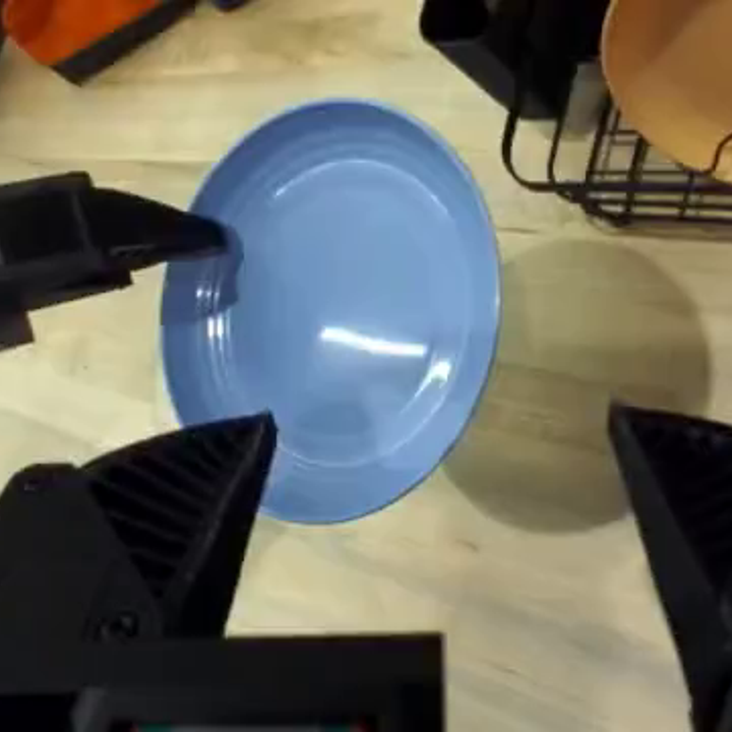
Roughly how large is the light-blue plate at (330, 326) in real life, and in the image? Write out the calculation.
True size ≈ 17.1 cm
Edges: (331, 100), (331, 521)
Size in pixels = 521 - 100 = 421 px
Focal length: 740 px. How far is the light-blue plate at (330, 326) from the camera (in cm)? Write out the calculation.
Depth = focal length * true size / size in pixels = 740 * 17.1 / 421 = 30.1 cm
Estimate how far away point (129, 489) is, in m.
0.153
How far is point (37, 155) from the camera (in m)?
0.852
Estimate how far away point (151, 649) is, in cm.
10.3
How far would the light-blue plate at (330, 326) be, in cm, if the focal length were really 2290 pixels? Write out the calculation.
Depth = focal length * true size / size in pixels = 2290 * 17.1 / 421 = 93.0 cm
